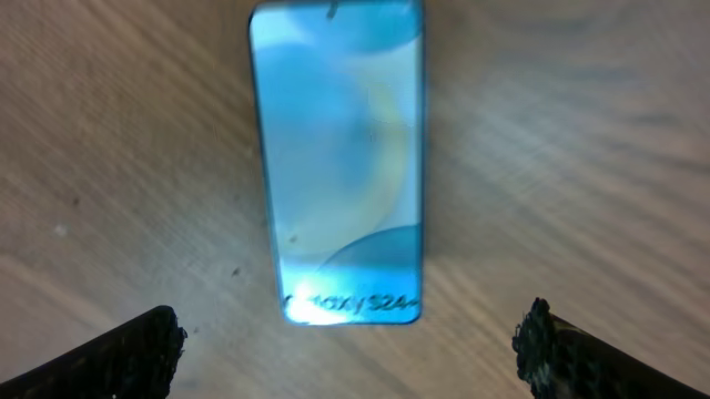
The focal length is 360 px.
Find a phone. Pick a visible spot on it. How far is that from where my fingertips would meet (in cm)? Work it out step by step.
Where the fingertips would meet: pixel (352, 327), depth: about 9.5 cm
Phone: pixel (338, 49), depth: about 15.2 cm
Forward = object depth - fingertip depth = 15.2 - 9.5 = 5.7 cm
Right of the fingertips: about -0.6 cm
Down from the fingertips: about -9.7 cm
Distance = sqrt(forward^2 + right^2 + down^2) = sqrt(5.7^2 + (-0.6)^2 + (-9.7)^2) = 11.3 cm
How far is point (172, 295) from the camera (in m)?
0.208
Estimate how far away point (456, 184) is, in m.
0.177
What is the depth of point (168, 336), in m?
0.090
